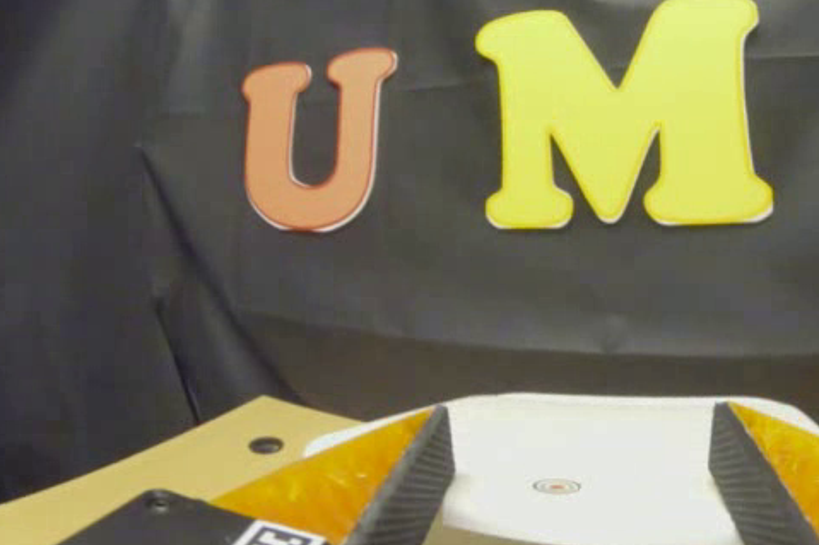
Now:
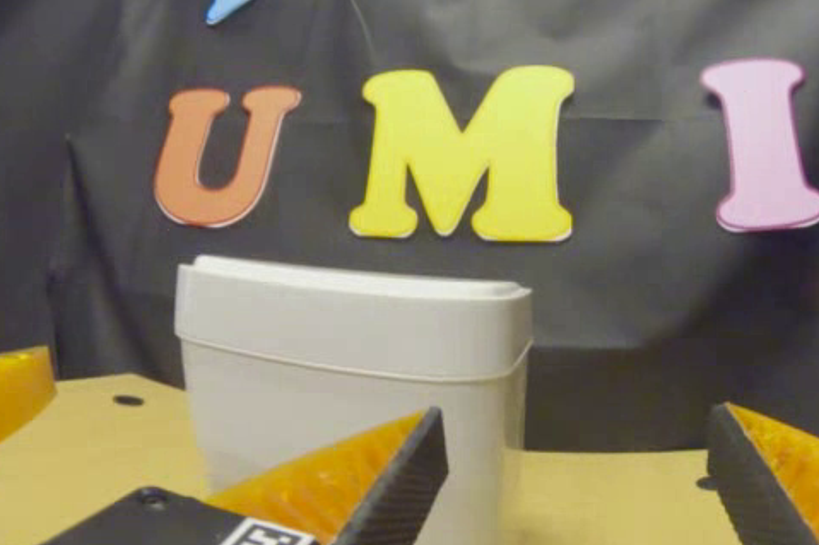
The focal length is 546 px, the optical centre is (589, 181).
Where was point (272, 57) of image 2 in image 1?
[353, 13]
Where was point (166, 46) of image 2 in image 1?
[225, 21]
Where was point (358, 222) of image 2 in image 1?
[497, 212]
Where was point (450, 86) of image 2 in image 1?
[591, 27]
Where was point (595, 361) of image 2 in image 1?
[806, 371]
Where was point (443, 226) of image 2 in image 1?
[607, 210]
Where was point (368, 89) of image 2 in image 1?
[483, 40]
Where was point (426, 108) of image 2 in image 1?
[564, 58]
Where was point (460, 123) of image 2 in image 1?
[613, 75]
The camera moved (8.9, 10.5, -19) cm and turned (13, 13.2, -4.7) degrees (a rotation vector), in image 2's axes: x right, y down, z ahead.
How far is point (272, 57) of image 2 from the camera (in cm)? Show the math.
Match in image 1: (353, 13)
Lens distortion: too large to triangulate
Depth by eye ≈ 89.6 cm
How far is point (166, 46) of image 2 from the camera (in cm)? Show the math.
Match in image 1: (225, 21)
Lens distortion: too large to triangulate
Depth by eye ≈ 90.5 cm
